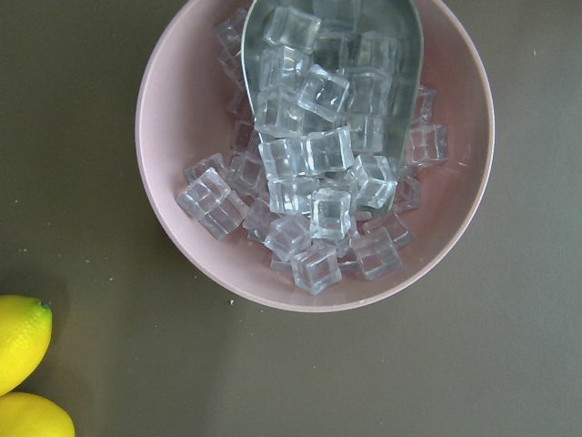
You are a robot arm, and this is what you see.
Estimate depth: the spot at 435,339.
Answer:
Around 33.9 cm.
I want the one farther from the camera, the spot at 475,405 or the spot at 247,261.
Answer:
The spot at 475,405.
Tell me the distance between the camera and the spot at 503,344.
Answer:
Around 33.8 cm.
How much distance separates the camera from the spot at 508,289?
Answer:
Around 33.5 cm.
